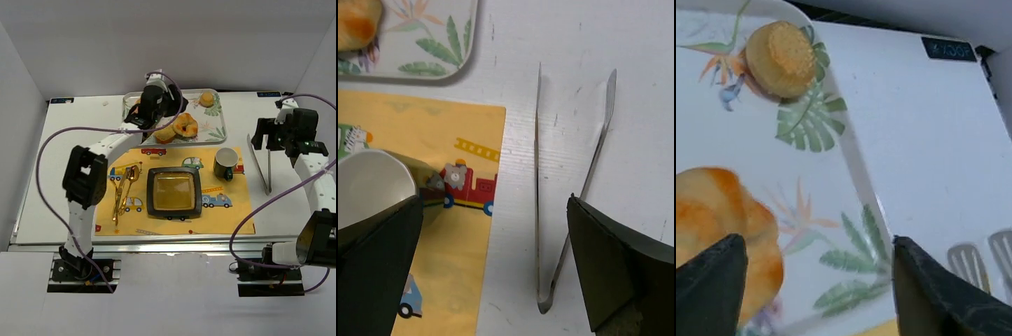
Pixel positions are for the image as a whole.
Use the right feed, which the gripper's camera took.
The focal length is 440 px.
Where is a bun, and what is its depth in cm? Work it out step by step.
Position in the image: (780, 59)
Edge pixels: (757, 30), (806, 90)
Size in the image = sqrt((806 - 757)^2 + (90 - 30)^2) = 77 px
True size ≈ 6.6 cm
Depth = focal length * true size / size in the image = 440 * 6.6 / 77 = 37.7 cm
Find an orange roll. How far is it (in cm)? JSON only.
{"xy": [707, 223], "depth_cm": 27.1}
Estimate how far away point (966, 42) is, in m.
0.639
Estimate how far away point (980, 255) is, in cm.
50.3
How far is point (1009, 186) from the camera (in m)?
0.582
